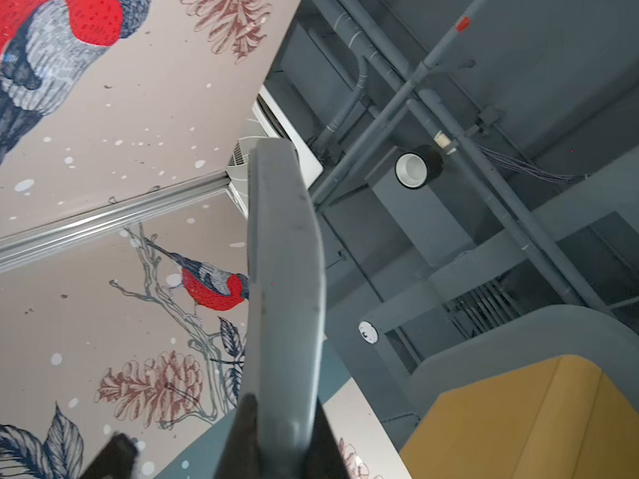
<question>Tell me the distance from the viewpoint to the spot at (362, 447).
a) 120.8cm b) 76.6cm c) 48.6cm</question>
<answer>b)</answer>
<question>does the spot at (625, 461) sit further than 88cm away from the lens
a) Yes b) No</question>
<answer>a)</answer>
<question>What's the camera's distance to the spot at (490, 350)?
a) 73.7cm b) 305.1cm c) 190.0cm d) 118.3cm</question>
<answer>c)</answer>
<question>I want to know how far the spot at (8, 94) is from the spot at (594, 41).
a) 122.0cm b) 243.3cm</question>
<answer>b)</answer>
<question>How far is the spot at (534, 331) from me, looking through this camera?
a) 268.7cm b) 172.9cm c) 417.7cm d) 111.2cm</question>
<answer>b)</answer>
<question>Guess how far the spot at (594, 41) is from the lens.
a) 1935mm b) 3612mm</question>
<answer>a)</answer>
